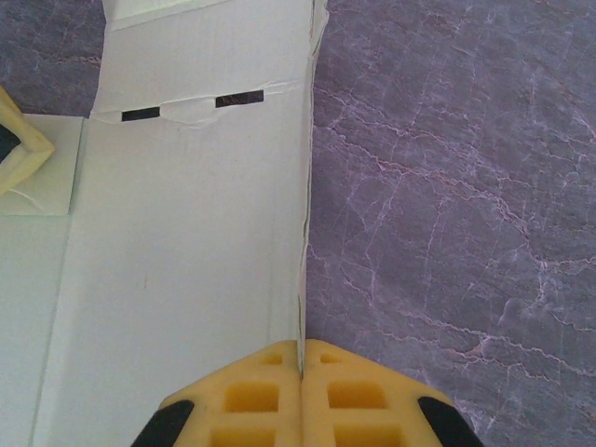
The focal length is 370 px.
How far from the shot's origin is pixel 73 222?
0.146 metres

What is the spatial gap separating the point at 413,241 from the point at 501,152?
6.4cm

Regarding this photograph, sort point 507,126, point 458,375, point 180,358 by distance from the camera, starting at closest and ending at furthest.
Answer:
point 180,358 < point 458,375 < point 507,126

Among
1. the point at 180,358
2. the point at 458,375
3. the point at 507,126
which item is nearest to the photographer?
the point at 180,358

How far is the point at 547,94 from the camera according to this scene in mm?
181

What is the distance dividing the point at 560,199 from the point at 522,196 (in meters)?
0.019

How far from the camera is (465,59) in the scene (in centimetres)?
18.1

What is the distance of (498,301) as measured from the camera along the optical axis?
0.158 m

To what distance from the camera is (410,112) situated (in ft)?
0.565

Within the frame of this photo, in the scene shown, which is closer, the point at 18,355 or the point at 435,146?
the point at 18,355

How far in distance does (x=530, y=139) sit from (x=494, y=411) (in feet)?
0.411

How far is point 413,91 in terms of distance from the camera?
0.572ft

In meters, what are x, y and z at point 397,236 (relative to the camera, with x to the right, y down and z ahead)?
(0.042, 0.007, 0.159)

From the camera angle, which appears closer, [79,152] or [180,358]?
[180,358]

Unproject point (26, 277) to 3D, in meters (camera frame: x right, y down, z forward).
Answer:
(-0.107, 0.022, 0.140)

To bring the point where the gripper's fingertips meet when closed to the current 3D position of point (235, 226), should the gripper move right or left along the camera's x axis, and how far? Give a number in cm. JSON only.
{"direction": "left", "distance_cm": 2.6}

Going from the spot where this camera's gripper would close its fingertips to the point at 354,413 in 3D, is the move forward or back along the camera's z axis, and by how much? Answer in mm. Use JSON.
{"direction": "back", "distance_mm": 34}

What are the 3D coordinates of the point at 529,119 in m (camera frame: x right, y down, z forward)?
(0.112, -0.050, 0.177)

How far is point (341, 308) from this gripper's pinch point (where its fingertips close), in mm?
60

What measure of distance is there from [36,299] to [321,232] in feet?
0.377

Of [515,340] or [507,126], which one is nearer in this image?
[515,340]

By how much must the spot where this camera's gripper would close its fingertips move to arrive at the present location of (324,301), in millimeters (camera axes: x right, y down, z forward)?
(9, -2, 57)

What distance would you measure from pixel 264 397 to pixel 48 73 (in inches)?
6.67

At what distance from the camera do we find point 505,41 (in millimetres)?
185

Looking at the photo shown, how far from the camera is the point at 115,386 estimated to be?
13.0 cm

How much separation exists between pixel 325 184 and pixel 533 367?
11.8cm

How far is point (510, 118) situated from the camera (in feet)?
0.579
